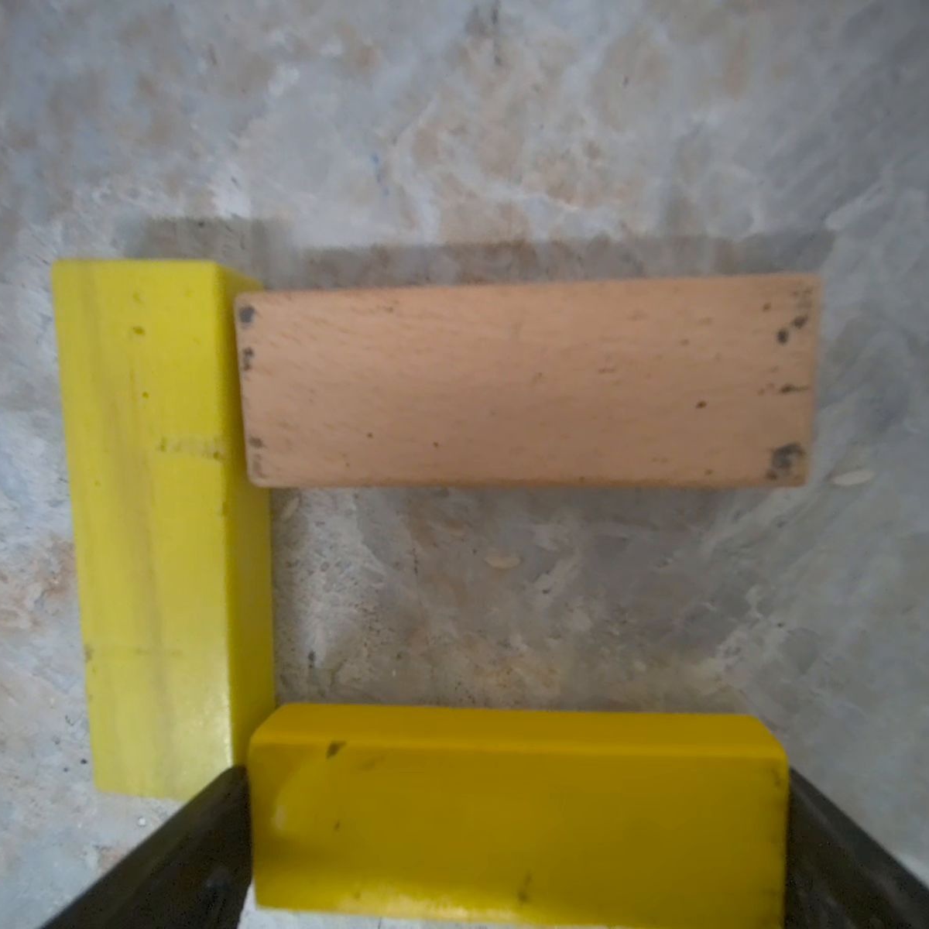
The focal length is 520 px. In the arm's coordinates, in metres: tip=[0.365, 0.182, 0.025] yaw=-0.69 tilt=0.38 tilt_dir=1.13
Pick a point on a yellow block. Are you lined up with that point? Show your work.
Yellow block: pixel (423, 814)
Where the gripper would land: (503, 790)
Gap right in the image ≈ -0.013 m
Gap up in the image ≈ 0.000 m
Image right, in the arm's axes = (cos(yaw), sin(yaw)) = (cos(-0.69), sin(-0.69)) = (0.771, -0.637)
Image up, in the arm's axes = (-sin(yaw), cos(yaw)) = (0.637, 0.771)
Move = gap right × image right + gap up × image up = -0.013 × (0.771, -0.637) + 0.000 × (0.637, 0.771) = (-0.010, 0.008) m
Target = tip + move = (0.365, 0.182) + (-0.010, 0.008) = (0.355, 0.190) m
Length of the move = √((-0.010)² + 0.008²) = 0.013 m
Lined up (within 0.02 m)? 0.013 < 0.02, so yes
